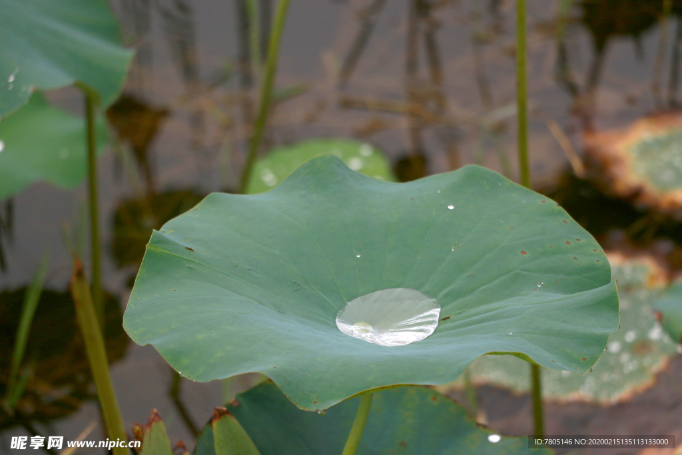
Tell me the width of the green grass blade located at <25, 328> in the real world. ~11mm
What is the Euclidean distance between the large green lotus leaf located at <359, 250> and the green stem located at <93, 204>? ~354mm
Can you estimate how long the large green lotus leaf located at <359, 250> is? ~335mm
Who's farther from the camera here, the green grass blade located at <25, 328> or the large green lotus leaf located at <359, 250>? The green grass blade
